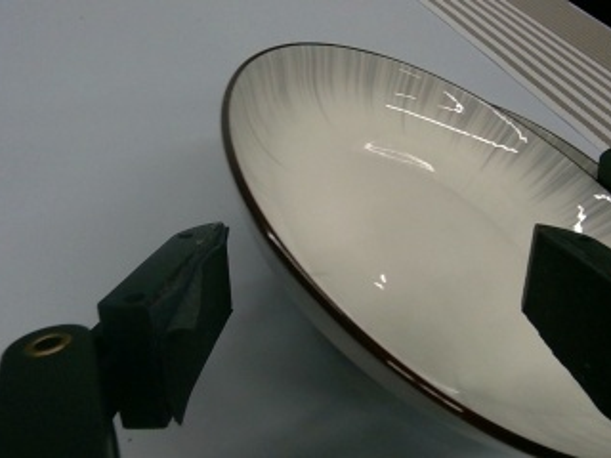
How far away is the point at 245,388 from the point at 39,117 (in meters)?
0.164

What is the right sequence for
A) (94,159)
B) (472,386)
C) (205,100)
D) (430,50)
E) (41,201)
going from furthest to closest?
(430,50)
(205,100)
(94,159)
(41,201)
(472,386)

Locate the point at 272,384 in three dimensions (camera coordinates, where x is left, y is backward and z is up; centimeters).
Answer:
(1.1, -14.5, -5.4)

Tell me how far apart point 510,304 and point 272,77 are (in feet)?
0.457

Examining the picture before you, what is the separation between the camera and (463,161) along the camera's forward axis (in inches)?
8.65

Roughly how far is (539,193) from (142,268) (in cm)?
19.4

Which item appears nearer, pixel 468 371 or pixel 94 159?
pixel 468 371

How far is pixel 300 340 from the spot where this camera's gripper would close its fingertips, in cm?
6.0

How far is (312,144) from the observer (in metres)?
0.185

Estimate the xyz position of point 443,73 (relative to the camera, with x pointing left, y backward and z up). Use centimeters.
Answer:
(-11.1, -32.4, 12.5)

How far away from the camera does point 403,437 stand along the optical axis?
0.141 m

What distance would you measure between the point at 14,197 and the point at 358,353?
164 mm

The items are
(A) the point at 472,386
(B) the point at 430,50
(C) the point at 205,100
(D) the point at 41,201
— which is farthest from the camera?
(B) the point at 430,50

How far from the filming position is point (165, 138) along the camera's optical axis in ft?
0.702

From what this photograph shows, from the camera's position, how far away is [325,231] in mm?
174

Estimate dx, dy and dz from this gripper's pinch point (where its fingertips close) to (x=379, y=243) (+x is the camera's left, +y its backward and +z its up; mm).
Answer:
(-14, -68, 1)

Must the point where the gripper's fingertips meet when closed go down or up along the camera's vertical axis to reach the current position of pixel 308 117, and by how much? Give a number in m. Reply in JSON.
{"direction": "up", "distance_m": 0.057}

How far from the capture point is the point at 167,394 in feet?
0.236

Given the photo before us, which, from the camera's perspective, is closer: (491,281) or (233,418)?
(233,418)

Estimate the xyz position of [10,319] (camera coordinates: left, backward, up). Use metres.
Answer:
(0.097, -0.144, -0.030)

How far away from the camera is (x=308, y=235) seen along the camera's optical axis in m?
0.167

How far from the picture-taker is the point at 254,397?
5.56 inches

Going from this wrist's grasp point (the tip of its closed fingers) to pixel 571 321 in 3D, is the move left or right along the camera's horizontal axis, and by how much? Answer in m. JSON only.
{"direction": "right", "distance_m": 0.034}

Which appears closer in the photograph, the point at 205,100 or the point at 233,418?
the point at 233,418

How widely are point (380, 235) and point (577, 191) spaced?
4.05 inches

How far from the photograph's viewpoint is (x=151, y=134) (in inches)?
8.43

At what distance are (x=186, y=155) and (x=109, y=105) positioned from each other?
0.052m
